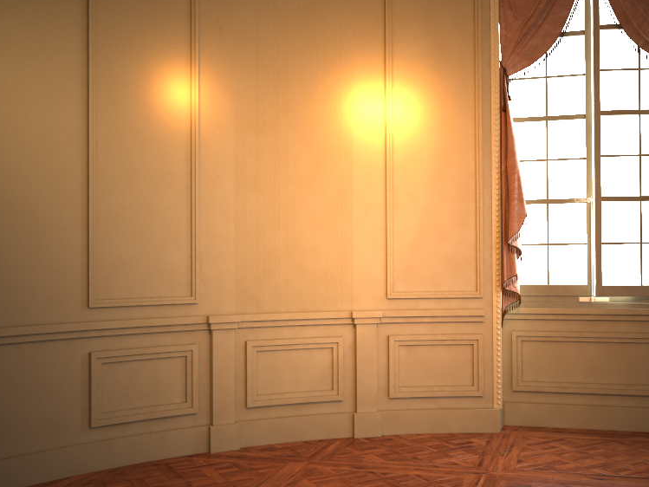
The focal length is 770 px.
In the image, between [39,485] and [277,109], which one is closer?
[39,485]

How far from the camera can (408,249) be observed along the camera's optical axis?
5.51m

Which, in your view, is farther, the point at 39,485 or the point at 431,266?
the point at 431,266

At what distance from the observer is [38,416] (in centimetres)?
447

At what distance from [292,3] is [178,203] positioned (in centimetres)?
163

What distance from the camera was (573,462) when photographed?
4.57m

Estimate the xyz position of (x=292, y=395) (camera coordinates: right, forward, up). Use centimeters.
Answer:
(-22, 531, -105)

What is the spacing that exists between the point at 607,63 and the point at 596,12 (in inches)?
14.8

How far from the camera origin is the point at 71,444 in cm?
460

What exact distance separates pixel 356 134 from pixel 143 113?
4.81 feet

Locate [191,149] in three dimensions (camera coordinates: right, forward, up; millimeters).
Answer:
(-863, 5094, 611)

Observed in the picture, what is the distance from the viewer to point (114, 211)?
15.8 feet

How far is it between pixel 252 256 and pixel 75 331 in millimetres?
1236

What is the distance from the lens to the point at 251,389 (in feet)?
17.1

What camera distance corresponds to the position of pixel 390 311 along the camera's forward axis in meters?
5.44

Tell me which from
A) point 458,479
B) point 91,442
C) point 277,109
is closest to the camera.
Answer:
point 458,479

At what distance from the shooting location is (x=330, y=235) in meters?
5.43

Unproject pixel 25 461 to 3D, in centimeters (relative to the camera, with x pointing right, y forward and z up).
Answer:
(-164, 438, -120)

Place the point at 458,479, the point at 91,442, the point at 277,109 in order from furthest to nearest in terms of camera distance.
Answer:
1. the point at 277,109
2. the point at 91,442
3. the point at 458,479

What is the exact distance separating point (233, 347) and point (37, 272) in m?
1.32

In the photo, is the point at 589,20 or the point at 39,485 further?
the point at 589,20

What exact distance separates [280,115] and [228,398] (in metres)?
1.94

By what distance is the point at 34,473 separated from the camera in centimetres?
441
